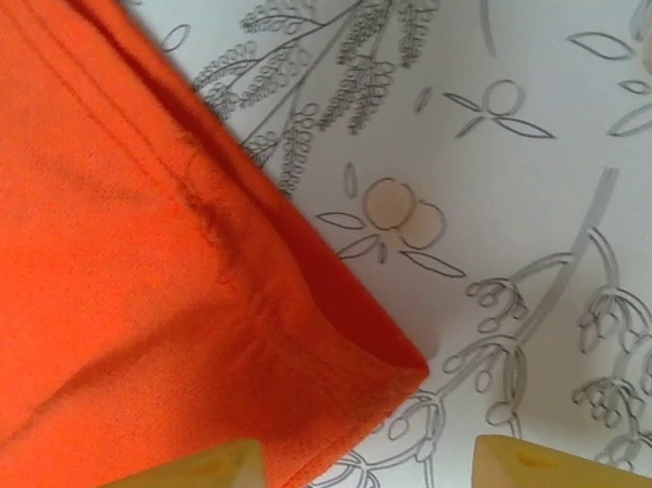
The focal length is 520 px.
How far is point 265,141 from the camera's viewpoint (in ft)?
0.372

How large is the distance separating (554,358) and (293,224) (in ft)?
0.194

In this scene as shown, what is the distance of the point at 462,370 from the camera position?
0.102 meters

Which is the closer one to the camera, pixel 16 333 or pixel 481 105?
pixel 481 105

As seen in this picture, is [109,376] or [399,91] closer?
[399,91]

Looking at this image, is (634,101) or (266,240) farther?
(266,240)

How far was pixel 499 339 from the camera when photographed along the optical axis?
9.9cm

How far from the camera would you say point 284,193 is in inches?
4.45

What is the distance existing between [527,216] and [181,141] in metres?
0.076

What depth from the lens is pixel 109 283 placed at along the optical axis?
13.2 cm

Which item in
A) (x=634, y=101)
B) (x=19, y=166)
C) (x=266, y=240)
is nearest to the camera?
(x=634, y=101)

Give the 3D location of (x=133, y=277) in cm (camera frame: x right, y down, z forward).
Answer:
(-4.6, 0.8, 12.9)

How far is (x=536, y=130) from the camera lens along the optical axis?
9.3 cm

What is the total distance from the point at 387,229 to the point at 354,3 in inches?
1.77

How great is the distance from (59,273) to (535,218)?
0.116 metres

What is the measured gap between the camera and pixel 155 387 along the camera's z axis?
0.423 ft

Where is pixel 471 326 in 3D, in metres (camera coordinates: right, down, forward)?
(0.029, 0.016, 0.101)

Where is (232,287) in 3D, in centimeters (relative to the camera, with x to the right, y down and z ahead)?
(-2.1, 1.0, 11.9)

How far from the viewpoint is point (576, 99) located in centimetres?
9.0

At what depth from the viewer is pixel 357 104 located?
105 mm

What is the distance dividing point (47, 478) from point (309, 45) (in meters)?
0.136

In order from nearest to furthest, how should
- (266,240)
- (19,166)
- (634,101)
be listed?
(634,101), (266,240), (19,166)

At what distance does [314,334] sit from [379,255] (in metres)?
0.023
